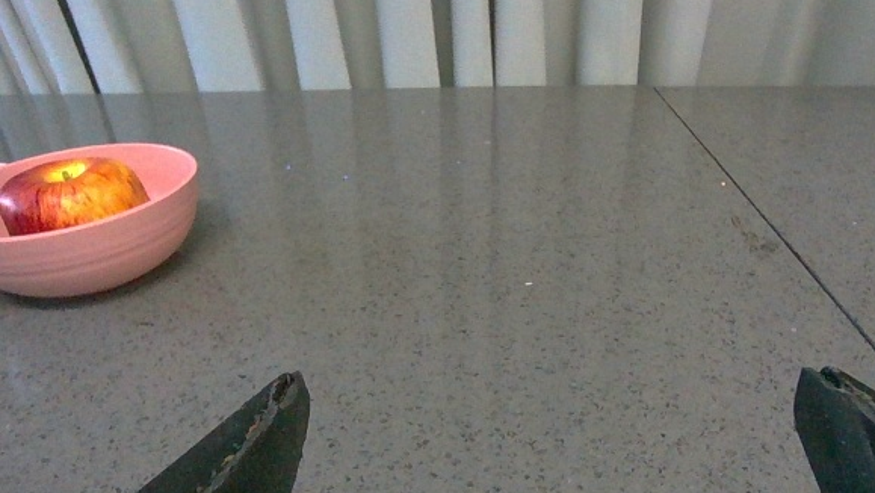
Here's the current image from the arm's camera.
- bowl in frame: yes
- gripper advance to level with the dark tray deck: dark tray deck not visible
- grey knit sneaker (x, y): can't see any grey knit sneaker
